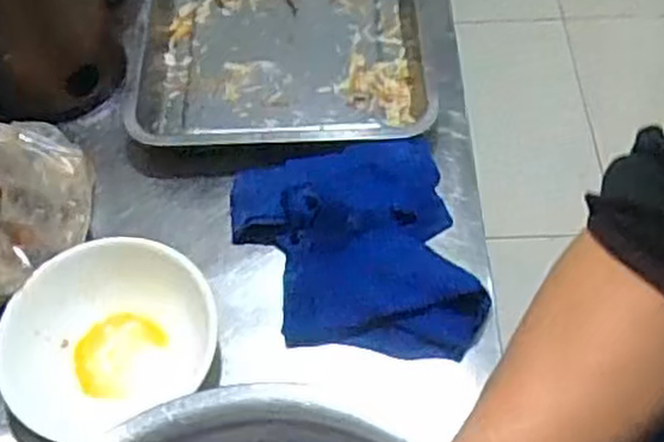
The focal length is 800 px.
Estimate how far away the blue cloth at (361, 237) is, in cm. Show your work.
Opposite edges: (236, 177), (477, 340)
Physical span: about 23.9 cm
Span in pixels = sqrt((477 - 236)^2 + (340 - 177)^2) = 291 px
Distance = focal length * physical span / span in pixels = 800 * 23.9 / 291 = 65.7 cm
